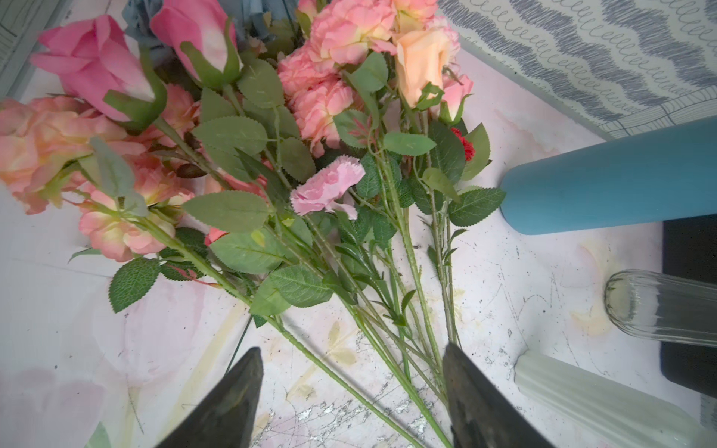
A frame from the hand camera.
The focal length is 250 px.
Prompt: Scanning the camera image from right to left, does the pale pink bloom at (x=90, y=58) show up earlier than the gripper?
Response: no

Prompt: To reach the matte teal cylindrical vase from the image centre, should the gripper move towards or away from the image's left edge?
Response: away from

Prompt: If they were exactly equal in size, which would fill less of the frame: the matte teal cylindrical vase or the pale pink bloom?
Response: the matte teal cylindrical vase

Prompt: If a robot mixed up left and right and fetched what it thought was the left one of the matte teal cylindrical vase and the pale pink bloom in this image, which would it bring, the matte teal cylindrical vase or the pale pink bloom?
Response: the matte teal cylindrical vase

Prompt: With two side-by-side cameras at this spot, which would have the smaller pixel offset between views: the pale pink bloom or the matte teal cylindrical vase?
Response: the matte teal cylindrical vase

